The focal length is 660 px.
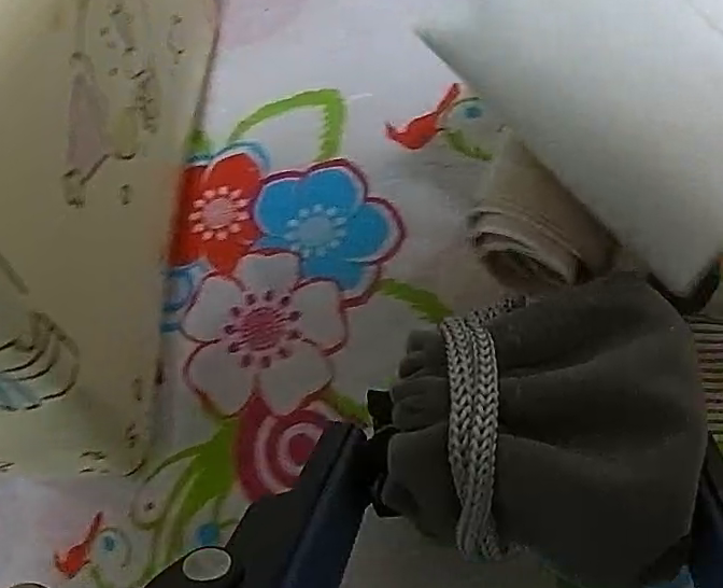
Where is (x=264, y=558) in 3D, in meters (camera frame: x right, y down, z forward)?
(-0.014, 0.035, 0.084)

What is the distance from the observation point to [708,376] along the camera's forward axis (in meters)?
0.147

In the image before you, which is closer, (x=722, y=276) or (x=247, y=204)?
(x=722, y=276)

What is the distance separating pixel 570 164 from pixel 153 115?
0.305ft

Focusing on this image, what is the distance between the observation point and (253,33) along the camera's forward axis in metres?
0.215

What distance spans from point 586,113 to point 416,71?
0.099 m

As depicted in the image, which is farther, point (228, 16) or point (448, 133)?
point (228, 16)

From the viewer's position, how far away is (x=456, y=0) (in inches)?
8.76

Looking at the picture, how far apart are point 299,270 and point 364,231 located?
0.020 m

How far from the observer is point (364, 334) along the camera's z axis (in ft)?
0.519

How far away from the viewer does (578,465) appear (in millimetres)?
91

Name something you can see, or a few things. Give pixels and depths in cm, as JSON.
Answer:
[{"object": "dark grey fleece drawstring pouch", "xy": [560, 429], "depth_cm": 9.6}]

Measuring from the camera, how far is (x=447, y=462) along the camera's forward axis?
99mm

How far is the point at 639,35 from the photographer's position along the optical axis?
0.372 ft

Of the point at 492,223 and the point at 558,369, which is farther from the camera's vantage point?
the point at 492,223

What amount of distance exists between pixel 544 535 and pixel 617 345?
0.109 feet

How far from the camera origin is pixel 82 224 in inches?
4.11

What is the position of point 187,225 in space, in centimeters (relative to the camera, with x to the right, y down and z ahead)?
(-4.8, -1.8, 17.7)
